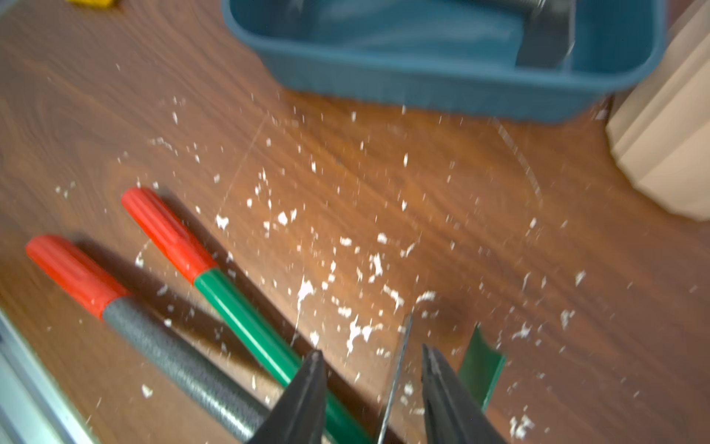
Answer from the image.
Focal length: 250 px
Prompt: Should a centred tool travel away from or towards the left side of the frame to grab the grey-shafted hoe @ x=173, y=353?
[A] away from [B] towards
Response: B

Prompt: Turn this photo upside down. Is the grey-shafted hoe @ x=173, y=353 then to the left or right of the gripper?
[A] right [B] left
Response: A

Prompt: Taking leftward in the camera view as positive, is the sideways position of the green-shafted hoe @ x=250, y=326 minus that of the gripper negative or positive?
[A] negative [B] positive
Response: B

